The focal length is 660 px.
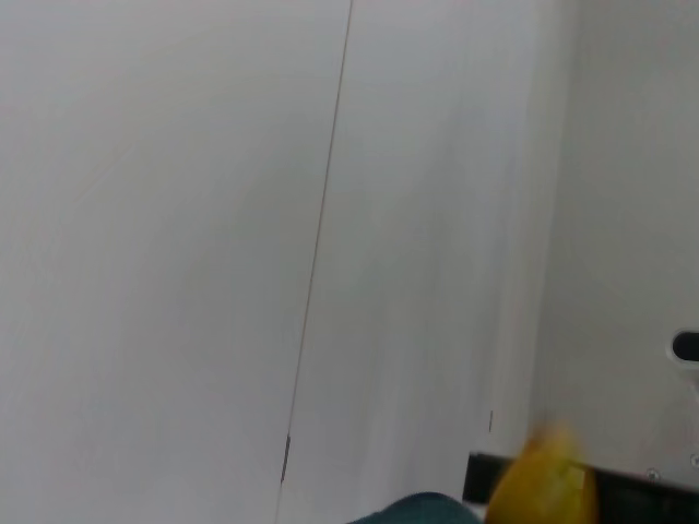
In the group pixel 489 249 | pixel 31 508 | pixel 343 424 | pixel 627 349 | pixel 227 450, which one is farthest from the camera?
pixel 627 349

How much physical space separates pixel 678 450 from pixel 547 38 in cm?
91.7

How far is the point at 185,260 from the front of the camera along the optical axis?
1.628 feet

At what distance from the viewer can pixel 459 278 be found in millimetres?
1031

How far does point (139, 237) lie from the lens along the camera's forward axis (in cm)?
45.5

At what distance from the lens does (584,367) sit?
60.61 inches

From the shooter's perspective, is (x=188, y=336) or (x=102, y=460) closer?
(x=102, y=460)

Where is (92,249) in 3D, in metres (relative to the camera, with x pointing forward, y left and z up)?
(0.422, 0.157, 0.010)

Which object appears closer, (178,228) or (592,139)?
(178,228)

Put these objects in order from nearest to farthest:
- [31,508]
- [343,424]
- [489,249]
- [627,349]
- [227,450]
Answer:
[31,508], [227,450], [343,424], [489,249], [627,349]

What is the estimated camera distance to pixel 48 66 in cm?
38.6

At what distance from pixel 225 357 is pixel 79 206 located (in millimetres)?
187

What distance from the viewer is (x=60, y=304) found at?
0.41 m

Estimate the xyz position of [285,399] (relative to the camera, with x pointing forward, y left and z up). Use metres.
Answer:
(0.631, 0.054, -0.127)

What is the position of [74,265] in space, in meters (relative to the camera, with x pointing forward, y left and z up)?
(0.412, 0.164, 0.000)

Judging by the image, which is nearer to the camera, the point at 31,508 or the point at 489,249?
the point at 31,508

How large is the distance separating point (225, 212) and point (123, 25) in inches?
6.21

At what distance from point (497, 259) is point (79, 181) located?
0.92m

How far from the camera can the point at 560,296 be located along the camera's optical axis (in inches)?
62.39

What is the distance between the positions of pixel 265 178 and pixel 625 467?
124.5 cm

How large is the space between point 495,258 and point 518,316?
23.9 cm

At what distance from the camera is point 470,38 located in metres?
0.98

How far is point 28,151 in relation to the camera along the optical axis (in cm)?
37.9
